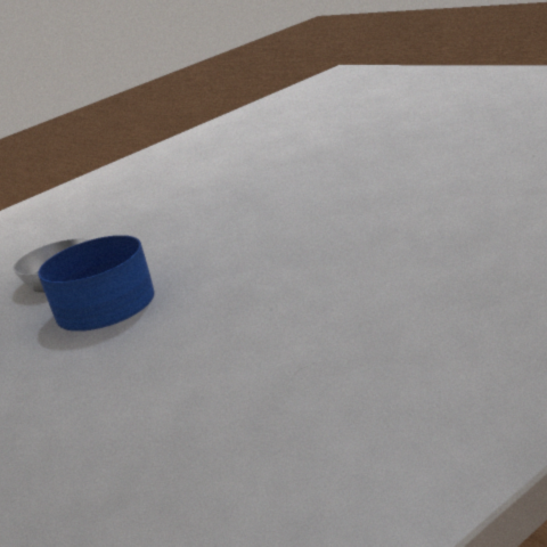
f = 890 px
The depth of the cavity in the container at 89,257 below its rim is 4.2 cm.
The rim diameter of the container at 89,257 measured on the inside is 8.5 cm.
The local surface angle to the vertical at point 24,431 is 90 deg.
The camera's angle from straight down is 66 deg.
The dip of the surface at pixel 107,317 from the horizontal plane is 88 deg.
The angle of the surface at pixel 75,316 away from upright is 2 deg.
